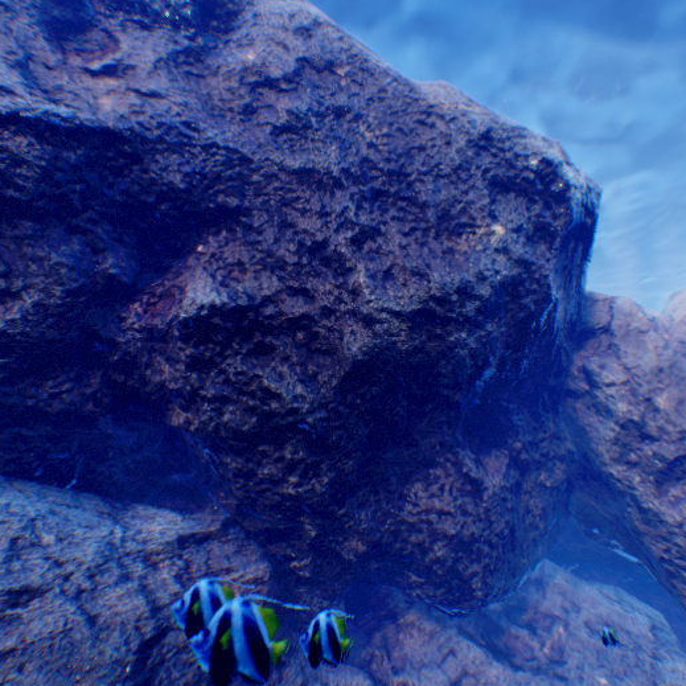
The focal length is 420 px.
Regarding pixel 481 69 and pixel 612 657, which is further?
pixel 481 69

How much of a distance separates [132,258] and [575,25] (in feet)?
36.0

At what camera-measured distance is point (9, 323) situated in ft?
9.91

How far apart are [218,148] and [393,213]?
1.63m

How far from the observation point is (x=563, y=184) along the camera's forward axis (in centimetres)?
405

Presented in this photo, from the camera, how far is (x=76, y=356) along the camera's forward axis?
10.9 ft

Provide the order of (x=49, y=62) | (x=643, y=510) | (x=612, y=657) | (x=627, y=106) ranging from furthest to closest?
(x=627, y=106), (x=612, y=657), (x=643, y=510), (x=49, y=62)

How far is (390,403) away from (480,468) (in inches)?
65.1

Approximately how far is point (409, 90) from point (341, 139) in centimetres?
96

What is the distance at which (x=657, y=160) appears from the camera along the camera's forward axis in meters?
13.9

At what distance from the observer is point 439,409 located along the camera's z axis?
4.20 meters

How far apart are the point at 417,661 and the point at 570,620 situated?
258 cm

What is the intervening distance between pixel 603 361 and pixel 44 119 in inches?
237

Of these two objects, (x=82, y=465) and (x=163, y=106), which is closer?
(x=163, y=106)

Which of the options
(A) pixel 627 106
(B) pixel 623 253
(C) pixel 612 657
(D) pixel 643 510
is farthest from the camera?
(B) pixel 623 253

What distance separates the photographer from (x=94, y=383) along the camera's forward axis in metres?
3.41

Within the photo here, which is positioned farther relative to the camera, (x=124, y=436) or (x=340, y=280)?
(x=124, y=436)

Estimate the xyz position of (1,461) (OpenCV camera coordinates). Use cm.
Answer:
(-265, 92, 329)

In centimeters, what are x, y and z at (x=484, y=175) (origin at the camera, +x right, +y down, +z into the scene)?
(131, -157, 390)

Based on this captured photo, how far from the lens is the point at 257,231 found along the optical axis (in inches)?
144

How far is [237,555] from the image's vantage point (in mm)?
3827

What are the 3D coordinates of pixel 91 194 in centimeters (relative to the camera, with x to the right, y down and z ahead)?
(-196, -116, 324)

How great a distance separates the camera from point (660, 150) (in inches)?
525
